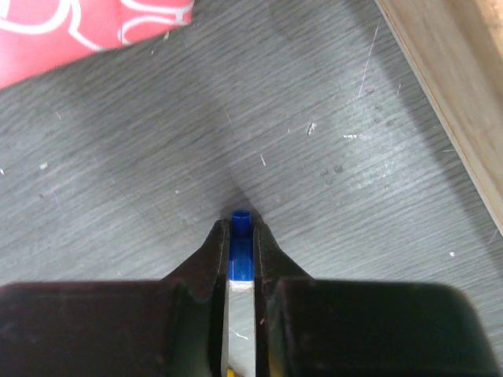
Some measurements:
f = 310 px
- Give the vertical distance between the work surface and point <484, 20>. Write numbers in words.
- Two inches.
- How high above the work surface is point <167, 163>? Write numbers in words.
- Zero inches.
